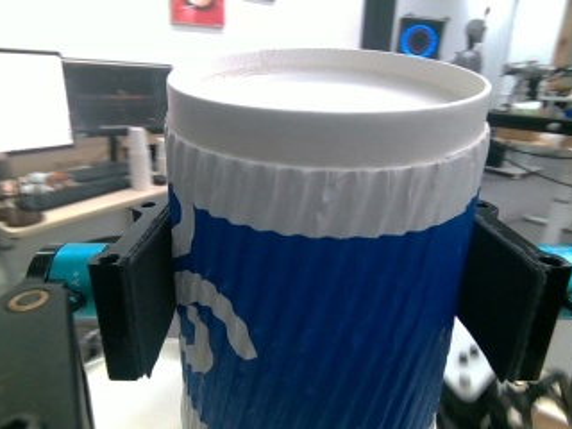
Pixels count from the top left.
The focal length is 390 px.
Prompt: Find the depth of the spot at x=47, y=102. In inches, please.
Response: Approximately 55.3 in.

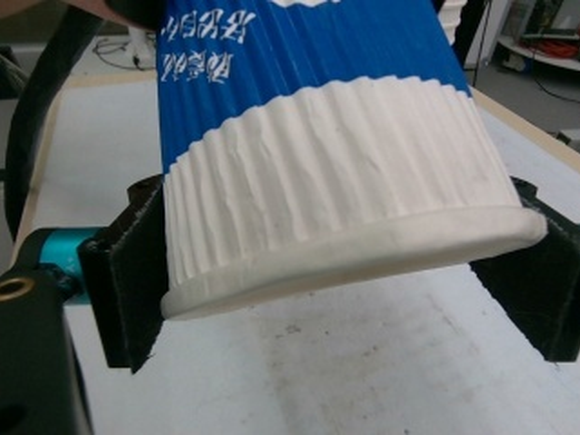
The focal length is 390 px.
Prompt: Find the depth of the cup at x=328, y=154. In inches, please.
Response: Approximately 2.5 in.

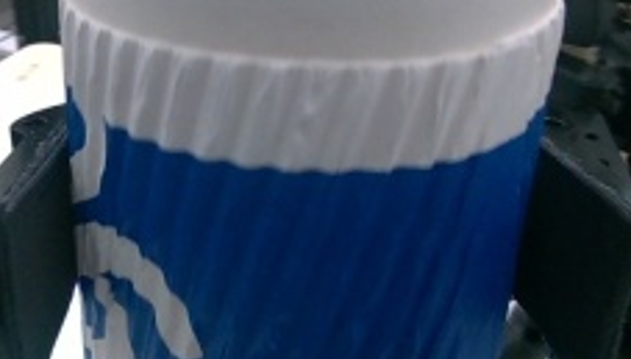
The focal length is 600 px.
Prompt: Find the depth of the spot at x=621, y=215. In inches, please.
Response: Approximately 3.1 in.

